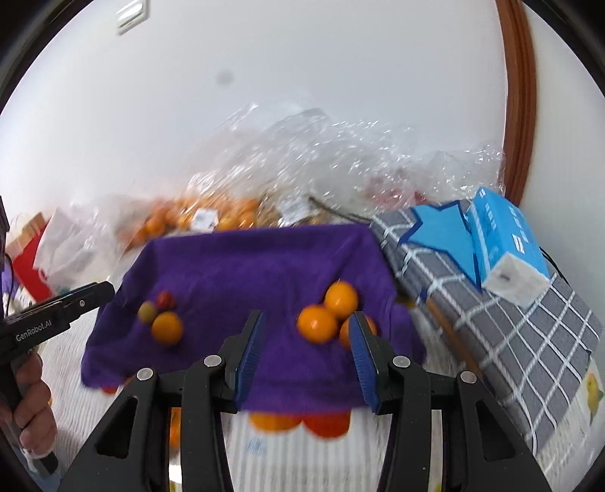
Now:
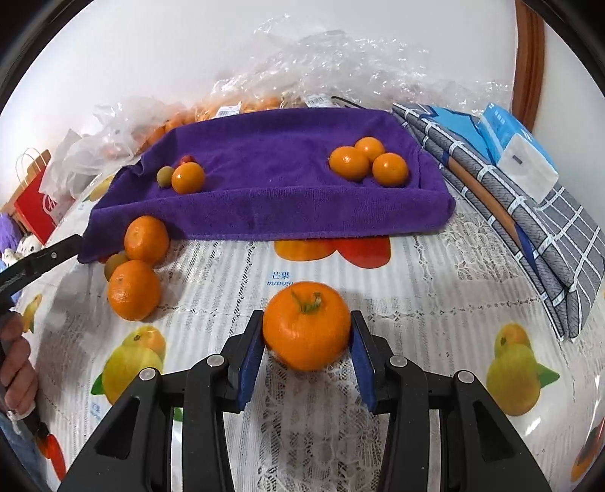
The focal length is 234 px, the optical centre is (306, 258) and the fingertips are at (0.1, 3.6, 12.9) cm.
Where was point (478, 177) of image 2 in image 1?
[454, 328]
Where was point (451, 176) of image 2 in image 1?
[428, 313]
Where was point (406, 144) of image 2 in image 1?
[381, 287]
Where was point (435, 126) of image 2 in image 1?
[415, 258]
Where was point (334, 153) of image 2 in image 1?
[302, 316]
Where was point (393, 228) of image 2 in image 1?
[356, 398]
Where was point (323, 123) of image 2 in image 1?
[299, 244]
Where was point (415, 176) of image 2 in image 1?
[384, 336]
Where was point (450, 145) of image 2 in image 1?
[429, 286]
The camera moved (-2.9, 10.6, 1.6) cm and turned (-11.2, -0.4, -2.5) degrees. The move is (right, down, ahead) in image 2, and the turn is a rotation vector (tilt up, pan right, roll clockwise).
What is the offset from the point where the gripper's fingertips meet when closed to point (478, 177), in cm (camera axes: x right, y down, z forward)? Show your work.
Match in image 1: (454, 328)
Lens distortion: too large to triangulate
Estimated depth: about 16.1 cm
Right of the camera: about 15.7 cm
Down from the camera: about -7.3 cm
Offset = (right, down, depth) - fingertips = (15.7, -7.3, 16.1) - (0.1, 3.6, 12.9) = (15.6, -10.9, 3.2) cm
Would the fingertips close on that exact spot? no
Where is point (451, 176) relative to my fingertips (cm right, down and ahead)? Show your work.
Match in image 1: (428, 313)
Lens distortion: too large to triangulate
Estimated depth: about 20.0 cm
Right of the camera: about 15.2 cm
Down from the camera: about -8.6 cm
Offset = (right, down, depth) - fingertips = (15.2, -8.6, 20.0) - (0.1, 3.6, 12.9) = (15.1, -12.2, 7.1) cm
Would the fingertips close on that exact spot? no
